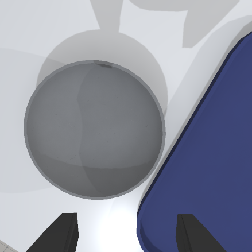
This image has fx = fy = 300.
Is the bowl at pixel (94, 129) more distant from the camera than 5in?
Yep
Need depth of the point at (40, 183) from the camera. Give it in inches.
Somewhere near 13.5in.
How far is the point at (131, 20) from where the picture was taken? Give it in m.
Approximately 0.304m.
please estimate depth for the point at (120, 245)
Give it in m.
Roughly 0.353m.
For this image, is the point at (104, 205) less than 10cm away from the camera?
Nope
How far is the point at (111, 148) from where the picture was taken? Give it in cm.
32.6cm from the camera.
